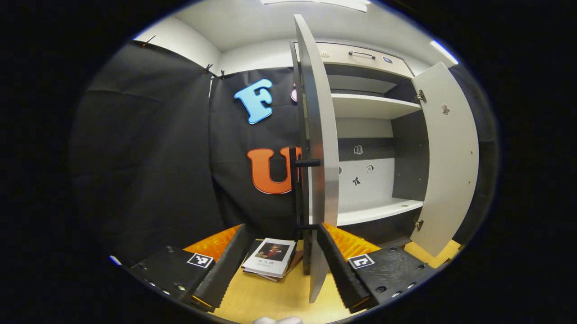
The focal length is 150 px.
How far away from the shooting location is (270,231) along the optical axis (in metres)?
0.788

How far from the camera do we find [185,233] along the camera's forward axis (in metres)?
0.586

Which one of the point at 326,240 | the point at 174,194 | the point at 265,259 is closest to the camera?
the point at 326,240

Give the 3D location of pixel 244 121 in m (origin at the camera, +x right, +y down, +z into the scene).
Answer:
(-0.238, -0.275, 0.767)

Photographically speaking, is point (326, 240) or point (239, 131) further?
point (239, 131)

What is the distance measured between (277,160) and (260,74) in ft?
2.102

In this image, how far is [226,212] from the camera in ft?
2.629

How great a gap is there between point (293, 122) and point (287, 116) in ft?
0.171

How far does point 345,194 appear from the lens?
0.536m

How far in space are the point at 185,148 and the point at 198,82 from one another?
0.519 m

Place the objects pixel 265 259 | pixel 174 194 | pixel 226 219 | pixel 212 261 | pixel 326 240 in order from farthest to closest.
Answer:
pixel 226 219
pixel 174 194
pixel 265 259
pixel 326 240
pixel 212 261

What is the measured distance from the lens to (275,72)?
73.8 cm

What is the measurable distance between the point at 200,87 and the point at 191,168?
62.1 cm

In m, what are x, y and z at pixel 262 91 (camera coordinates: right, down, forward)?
(-0.142, -0.488, 0.746)

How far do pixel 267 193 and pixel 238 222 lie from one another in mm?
305

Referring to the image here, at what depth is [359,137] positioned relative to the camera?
1.708 feet

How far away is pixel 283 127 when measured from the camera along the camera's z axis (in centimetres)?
75.7

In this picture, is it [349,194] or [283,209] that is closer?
[349,194]

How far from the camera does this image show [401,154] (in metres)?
0.455

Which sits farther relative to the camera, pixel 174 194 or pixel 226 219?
pixel 226 219

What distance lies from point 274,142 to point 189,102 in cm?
61.2

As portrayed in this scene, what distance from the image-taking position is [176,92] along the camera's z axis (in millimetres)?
548

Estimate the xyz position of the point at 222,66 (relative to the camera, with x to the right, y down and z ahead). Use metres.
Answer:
(-0.518, -0.893, 0.823)
